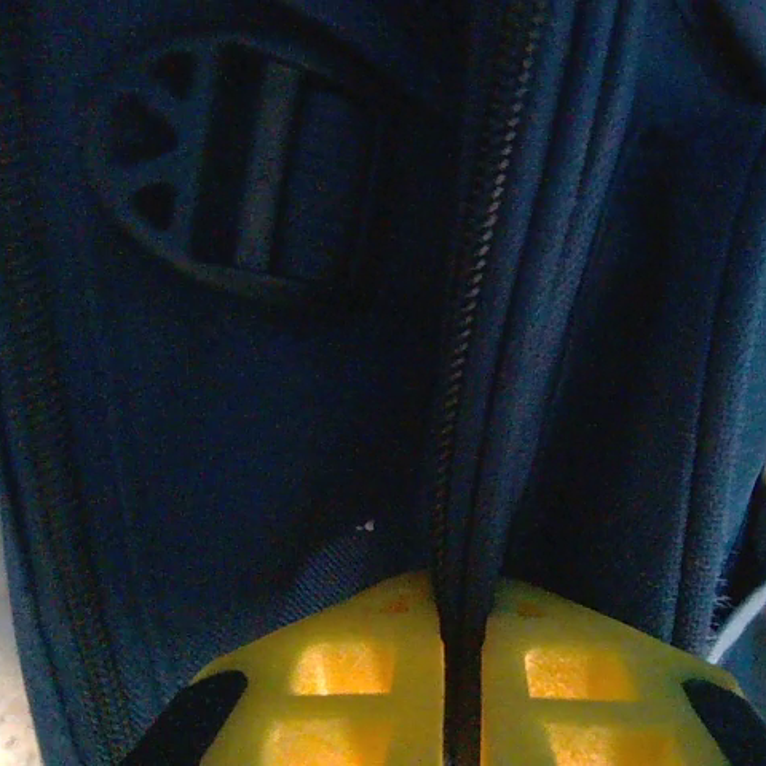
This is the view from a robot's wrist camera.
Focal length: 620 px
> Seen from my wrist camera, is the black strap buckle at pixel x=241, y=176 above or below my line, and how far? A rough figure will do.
Nudge it 0.06 metres up.
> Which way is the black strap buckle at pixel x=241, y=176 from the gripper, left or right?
Going by the photo, left.
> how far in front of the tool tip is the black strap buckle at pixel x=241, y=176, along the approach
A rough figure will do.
I'd say 0.03 metres.
